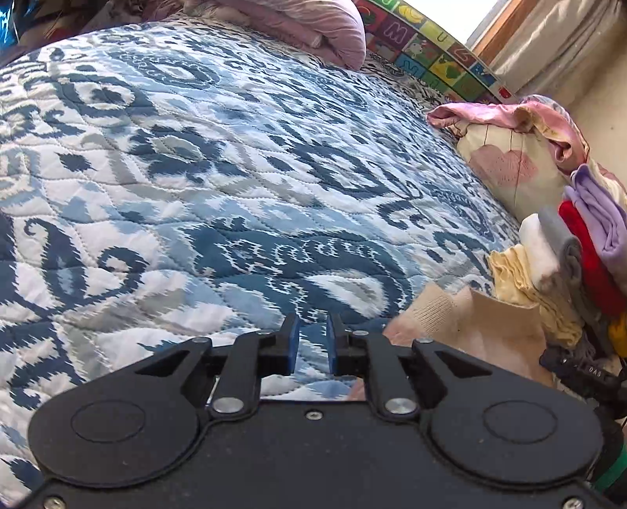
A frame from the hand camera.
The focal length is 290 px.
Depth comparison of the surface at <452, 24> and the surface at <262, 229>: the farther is the surface at <452, 24>.
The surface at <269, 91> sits 17 inches from the camera.
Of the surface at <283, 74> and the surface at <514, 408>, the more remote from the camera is the surface at <283, 74>.
